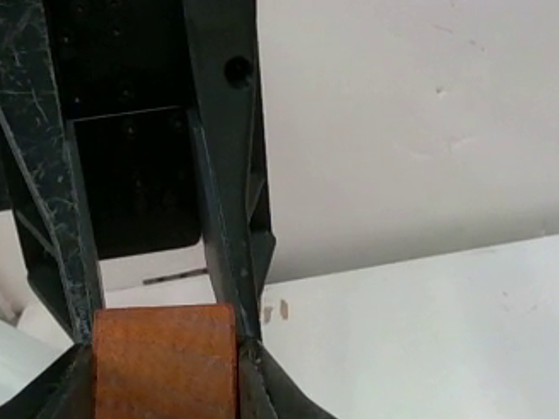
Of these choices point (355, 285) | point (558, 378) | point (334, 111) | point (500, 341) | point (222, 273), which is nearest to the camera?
point (222, 273)

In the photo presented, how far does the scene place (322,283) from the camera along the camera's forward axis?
74.6 centimetres

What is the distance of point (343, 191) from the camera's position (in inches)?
28.67

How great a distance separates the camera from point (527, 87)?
657 mm

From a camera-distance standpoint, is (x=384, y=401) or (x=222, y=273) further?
(x=384, y=401)

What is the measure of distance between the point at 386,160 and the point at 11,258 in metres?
0.453

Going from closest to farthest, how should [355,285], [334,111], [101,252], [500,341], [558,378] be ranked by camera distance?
[101,252]
[558,378]
[500,341]
[334,111]
[355,285]

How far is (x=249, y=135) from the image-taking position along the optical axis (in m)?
0.186

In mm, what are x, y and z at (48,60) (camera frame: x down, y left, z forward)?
(-40, 62, 178)

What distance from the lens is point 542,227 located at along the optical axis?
751 millimetres

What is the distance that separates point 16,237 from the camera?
0.768 m

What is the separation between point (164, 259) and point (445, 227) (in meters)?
0.319

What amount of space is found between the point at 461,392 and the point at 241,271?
0.479m

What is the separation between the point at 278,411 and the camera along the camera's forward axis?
9.9 cm

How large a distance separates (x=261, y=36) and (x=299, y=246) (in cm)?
24.8

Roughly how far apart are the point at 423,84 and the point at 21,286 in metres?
0.529

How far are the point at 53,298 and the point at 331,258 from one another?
1.943ft

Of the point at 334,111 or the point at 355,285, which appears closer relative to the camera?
the point at 334,111

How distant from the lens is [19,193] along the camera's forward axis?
18.9 cm

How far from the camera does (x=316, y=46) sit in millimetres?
633

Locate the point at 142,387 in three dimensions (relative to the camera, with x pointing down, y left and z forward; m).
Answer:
(0.037, 0.028, 0.134)

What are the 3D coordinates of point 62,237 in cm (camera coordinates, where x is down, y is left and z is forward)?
(0.7, 5.5, 16.6)

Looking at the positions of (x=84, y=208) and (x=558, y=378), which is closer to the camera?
(x=84, y=208)
